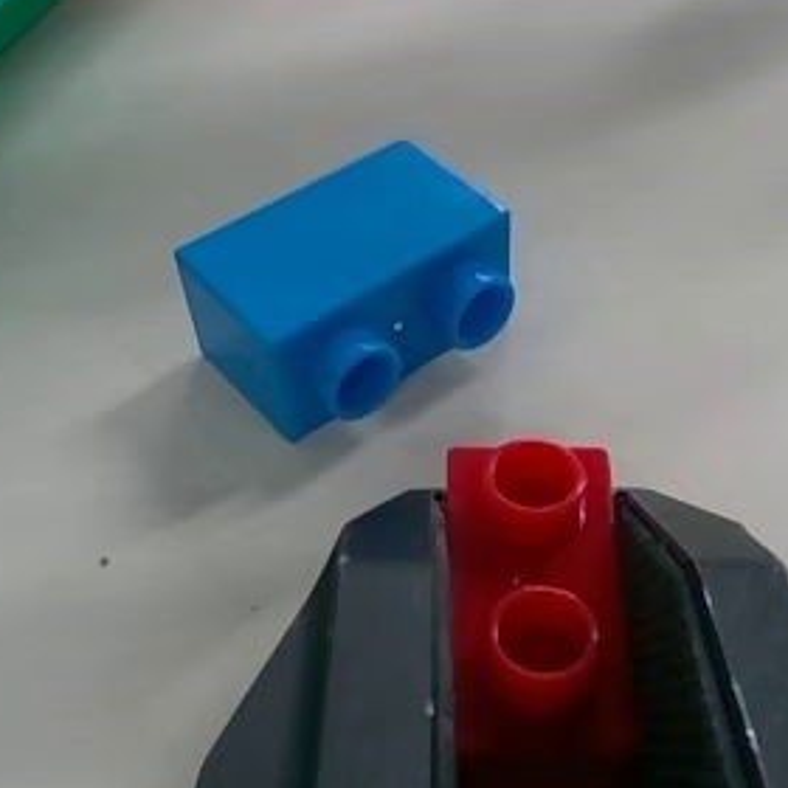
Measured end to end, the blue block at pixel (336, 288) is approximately 3.7 cm.
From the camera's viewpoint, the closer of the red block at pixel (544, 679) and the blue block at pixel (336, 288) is the red block.
